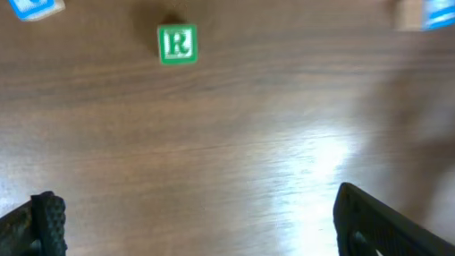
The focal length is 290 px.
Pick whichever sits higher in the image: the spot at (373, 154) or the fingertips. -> The spot at (373, 154)
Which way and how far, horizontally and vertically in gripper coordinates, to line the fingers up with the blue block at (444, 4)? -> Right by 23.2 centimeters, then up by 3.9 centimeters
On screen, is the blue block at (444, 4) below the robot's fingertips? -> No
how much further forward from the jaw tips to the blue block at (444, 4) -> Roughly 20.5 centimeters
